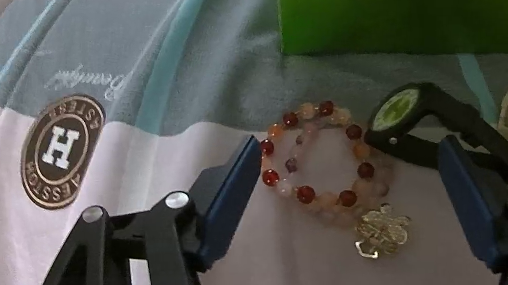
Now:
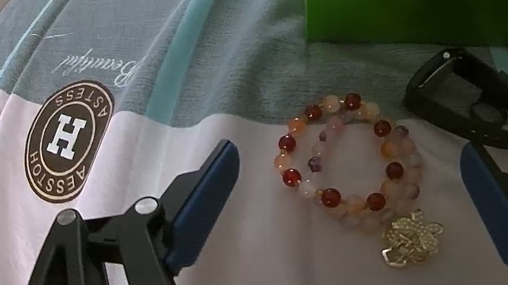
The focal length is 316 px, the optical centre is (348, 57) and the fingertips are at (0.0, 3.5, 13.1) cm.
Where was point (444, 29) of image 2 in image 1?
[417, 39]
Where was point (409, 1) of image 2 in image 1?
[378, 14]
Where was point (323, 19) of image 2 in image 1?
[298, 34]
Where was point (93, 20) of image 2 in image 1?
[82, 36]
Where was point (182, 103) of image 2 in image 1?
[169, 113]
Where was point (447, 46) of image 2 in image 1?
[419, 55]
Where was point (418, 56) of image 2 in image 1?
[392, 65]
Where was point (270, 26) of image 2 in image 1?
[249, 40]
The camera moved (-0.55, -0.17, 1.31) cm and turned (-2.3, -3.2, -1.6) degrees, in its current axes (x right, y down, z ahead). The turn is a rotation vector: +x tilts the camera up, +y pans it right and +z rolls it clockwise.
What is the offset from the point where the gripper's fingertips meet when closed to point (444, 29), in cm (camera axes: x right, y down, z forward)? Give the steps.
In image 1: (417, 39)
Lens distortion: too large to triangulate
Depth ≈ 17.9 cm
Right of the camera ≈ 5.6 cm
Down from the camera ≈ -1.7 cm
Offset = (right, down, depth) - fingertips = (5.6, -1.7, 17.9) - (0.0, 3.5, 13.1) = (5.6, -5.2, 4.8) cm
If I closed now, would that point be between the fingertips? no
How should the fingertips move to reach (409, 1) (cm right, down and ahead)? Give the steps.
In image 1: (378, 14)
Lens distortion: too large to triangulate
Depth ≈ 16.3 cm
Right of the camera = (x - centre x) * depth / focal length = (409 - 348) * 16.3 / 316 = 3.1 cm
Down from the camera = (y - centre y) * depth / focal length = (1 - 57) * 16.3 / 316 = -2.9 cm
Offset = (right, down, depth) - fingertips = (3.1, -2.9, 16.3) - (0.0, 3.5, 13.1) = (3.1, -6.4, 3.2) cm
If I closed now, would that point be between the fingertips? no
